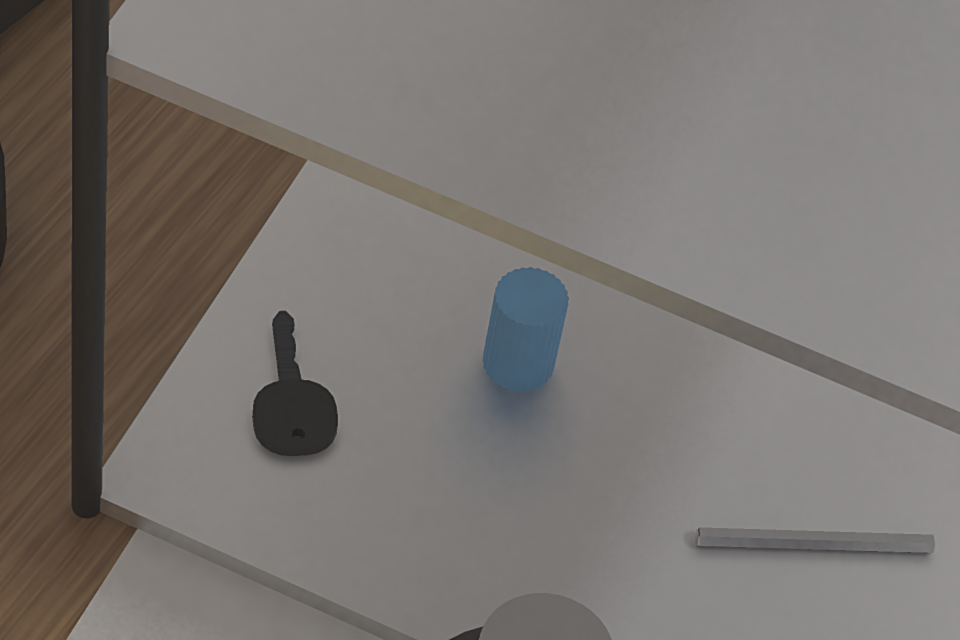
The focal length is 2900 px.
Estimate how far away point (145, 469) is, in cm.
79.1
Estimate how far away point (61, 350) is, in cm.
82.2
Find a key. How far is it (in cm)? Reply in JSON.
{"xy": [293, 403], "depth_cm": 80.5}
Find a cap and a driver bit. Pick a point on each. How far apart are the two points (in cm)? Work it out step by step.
Cap: pixel (525, 329), depth ≈ 79.8 cm
Driver bit: pixel (815, 540), depth ≈ 79.5 cm
Gap across the image ≈ 9.8 cm
Depth gap = 79.8 - 79.5 = 0.3 cm
Straight-line distance = √(gap across the image² + depth gap²) = √(9.8² + 0.3²) = 9.8 cm
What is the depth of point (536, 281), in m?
0.81
